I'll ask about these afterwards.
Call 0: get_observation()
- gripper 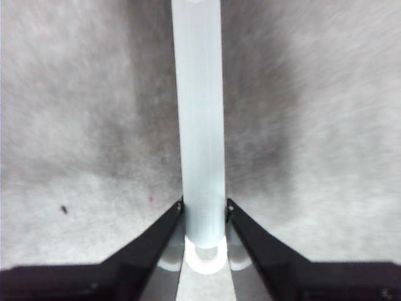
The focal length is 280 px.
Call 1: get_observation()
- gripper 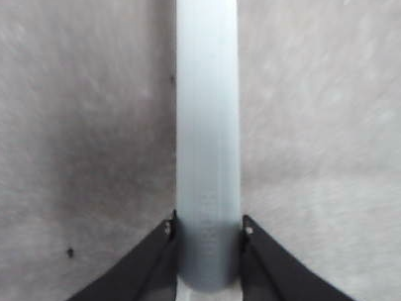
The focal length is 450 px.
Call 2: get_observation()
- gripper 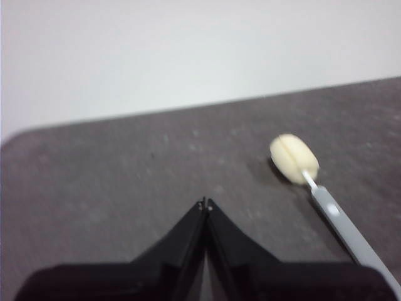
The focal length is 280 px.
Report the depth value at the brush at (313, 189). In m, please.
0.36 m
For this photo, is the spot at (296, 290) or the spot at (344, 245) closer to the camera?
the spot at (296, 290)
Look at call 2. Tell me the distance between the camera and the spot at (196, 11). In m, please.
0.68 m
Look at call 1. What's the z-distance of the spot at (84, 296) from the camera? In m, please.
0.09 m
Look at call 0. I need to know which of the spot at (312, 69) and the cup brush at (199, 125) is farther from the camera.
the spot at (312, 69)
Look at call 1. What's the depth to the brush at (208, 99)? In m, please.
0.11 m
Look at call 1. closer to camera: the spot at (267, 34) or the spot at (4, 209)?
the spot at (4, 209)
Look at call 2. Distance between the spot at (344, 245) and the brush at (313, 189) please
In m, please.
0.08 m
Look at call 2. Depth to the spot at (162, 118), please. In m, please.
0.70 m
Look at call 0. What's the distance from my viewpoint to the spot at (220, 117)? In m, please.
0.11 m
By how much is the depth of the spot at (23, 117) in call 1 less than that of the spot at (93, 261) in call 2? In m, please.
0.05 m
